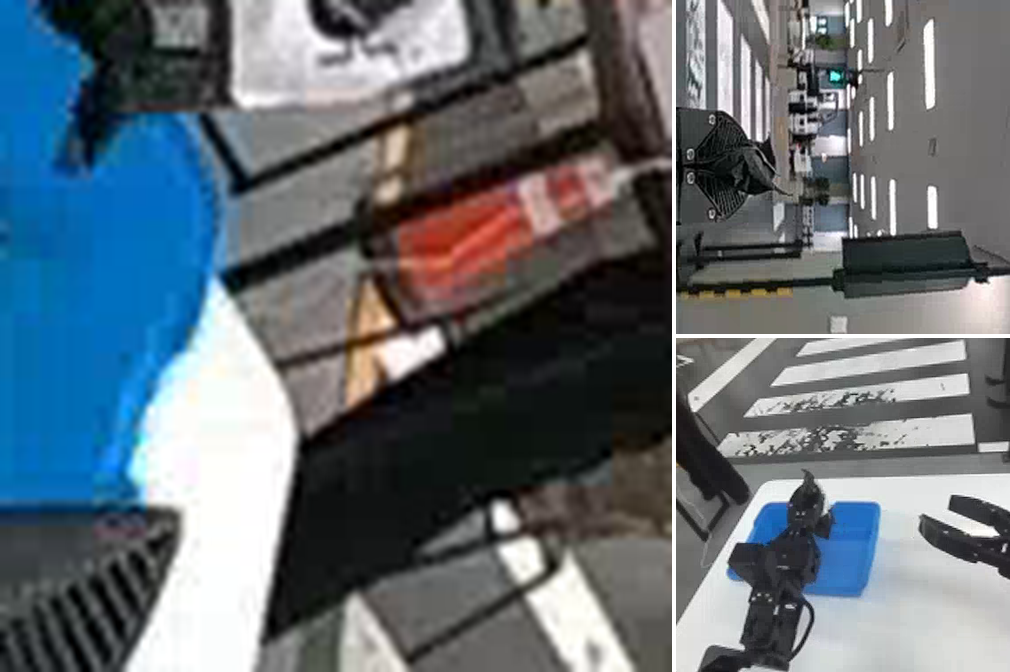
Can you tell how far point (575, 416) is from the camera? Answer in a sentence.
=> That's 1.98 m.
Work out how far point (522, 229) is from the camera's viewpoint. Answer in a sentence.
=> It's about 3.67 m away.
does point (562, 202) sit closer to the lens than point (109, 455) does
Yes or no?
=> no
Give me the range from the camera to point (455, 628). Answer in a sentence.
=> It's 3.28 m away.
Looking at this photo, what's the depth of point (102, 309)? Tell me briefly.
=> Roughly 0.61 m from the viewpoint.
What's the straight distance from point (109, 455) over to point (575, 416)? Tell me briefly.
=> Around 1.50 m, point to point.
